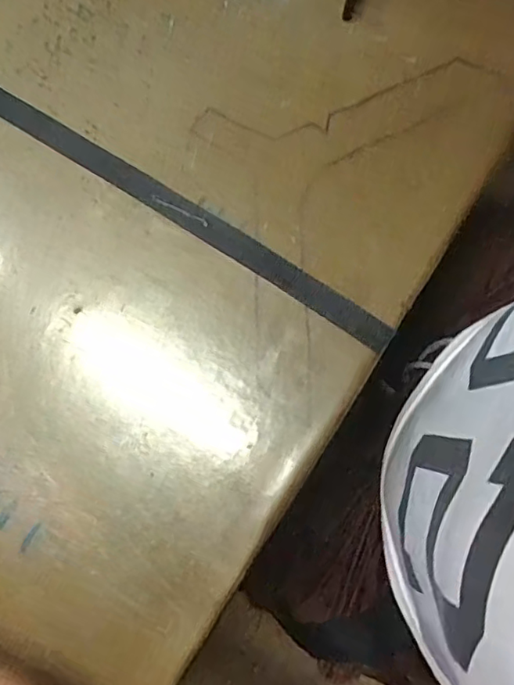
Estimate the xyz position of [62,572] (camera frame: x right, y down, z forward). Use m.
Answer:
(-0.103, 0.121, 0.297)

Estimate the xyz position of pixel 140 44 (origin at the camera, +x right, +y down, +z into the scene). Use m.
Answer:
(-0.074, -0.189, 0.367)

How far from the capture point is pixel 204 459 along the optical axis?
0.308 m

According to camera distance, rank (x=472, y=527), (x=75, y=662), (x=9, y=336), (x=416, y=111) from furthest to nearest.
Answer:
(x=416, y=111)
(x=9, y=336)
(x=75, y=662)
(x=472, y=527)

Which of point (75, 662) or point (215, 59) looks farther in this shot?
point (215, 59)

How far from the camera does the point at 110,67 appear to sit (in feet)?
1.188

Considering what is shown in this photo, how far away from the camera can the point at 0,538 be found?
30.0 cm

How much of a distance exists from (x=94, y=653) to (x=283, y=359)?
181mm

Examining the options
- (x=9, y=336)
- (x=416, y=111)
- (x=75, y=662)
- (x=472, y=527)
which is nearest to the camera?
(x=472, y=527)

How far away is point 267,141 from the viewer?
0.353 metres

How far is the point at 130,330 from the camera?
12.85 inches

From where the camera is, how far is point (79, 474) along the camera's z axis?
304mm

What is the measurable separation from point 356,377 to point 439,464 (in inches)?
2.57

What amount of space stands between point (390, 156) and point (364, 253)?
0.214 feet

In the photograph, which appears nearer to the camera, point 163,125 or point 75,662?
point 75,662

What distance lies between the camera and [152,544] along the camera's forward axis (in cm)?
30.0

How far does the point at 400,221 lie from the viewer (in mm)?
346

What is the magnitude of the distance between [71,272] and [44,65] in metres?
0.140

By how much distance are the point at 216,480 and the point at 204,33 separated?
278 mm

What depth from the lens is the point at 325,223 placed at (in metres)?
0.343

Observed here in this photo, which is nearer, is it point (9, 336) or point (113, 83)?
point (9, 336)

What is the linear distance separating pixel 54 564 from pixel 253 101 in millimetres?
292

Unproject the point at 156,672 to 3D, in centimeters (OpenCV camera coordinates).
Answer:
(-5.0, 16.5, 28.2)
